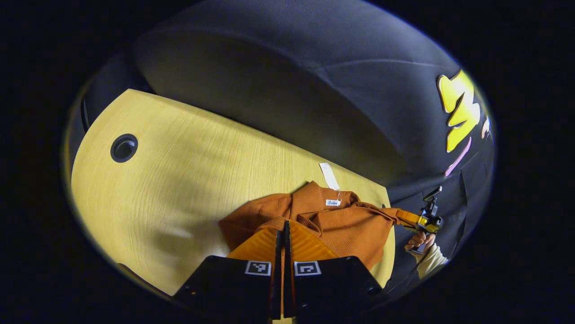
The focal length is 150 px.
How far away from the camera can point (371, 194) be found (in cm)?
44.7

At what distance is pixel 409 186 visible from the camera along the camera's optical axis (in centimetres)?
51.5

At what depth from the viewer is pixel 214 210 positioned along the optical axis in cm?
15.6

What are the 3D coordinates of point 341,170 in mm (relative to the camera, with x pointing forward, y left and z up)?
(374, -150, -21)

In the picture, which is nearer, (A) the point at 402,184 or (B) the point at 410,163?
(B) the point at 410,163

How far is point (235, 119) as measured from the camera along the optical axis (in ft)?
0.758

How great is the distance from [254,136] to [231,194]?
0.126 meters

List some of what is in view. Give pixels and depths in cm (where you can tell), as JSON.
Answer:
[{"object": "wooden desk", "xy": [180, 180], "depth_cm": 14.7}, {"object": "garment", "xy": [346, 225]}, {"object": "cream sleeve", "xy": [431, 265]}]

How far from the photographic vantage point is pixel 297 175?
0.268 meters

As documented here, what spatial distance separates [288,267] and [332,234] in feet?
0.538

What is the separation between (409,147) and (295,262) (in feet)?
1.062

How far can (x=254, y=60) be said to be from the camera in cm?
11.1

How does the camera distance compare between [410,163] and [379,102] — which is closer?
[379,102]

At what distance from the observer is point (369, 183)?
0.467 meters

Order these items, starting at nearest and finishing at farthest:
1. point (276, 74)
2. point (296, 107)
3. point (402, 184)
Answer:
point (276, 74), point (296, 107), point (402, 184)

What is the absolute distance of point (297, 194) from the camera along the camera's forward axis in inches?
8.89

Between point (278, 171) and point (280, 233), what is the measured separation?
0.476ft

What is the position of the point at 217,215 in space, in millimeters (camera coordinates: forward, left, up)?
(155, 86, -74)
